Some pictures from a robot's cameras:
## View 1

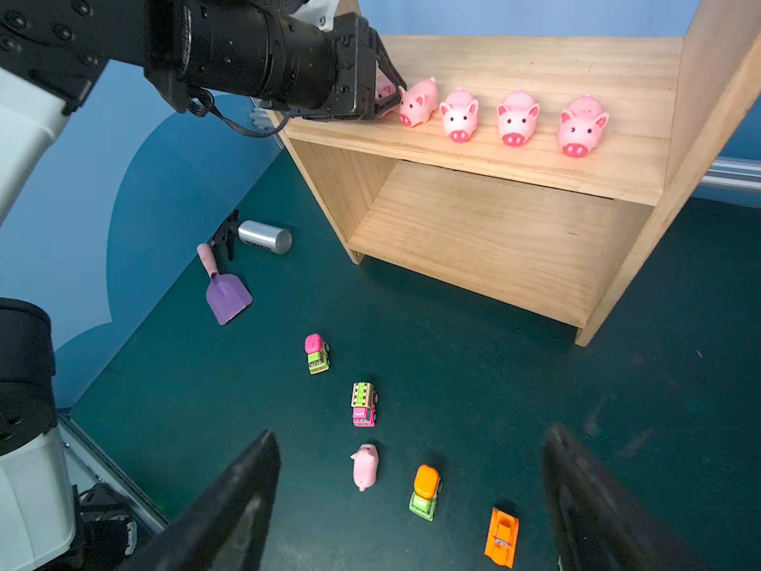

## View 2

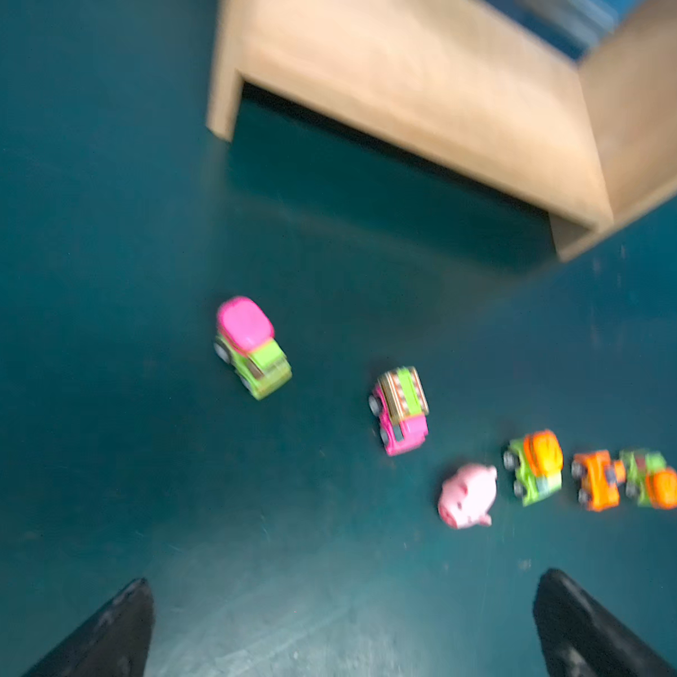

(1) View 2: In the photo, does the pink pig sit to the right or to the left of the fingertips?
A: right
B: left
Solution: A
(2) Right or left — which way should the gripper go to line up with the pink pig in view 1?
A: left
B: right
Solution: B
